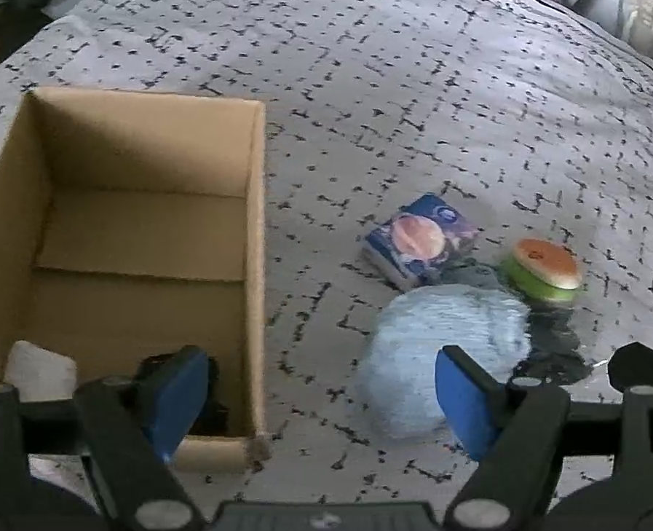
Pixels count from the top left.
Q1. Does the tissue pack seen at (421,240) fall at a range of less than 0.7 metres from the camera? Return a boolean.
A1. true

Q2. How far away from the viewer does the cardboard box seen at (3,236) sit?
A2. 0.270 metres, roughly.

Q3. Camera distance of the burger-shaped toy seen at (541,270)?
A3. About 0.357 metres.

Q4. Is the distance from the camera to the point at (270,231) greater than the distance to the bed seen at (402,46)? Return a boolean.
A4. false

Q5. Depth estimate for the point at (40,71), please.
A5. Somewhere near 0.401 metres.

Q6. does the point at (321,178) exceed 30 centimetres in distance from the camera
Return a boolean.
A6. true

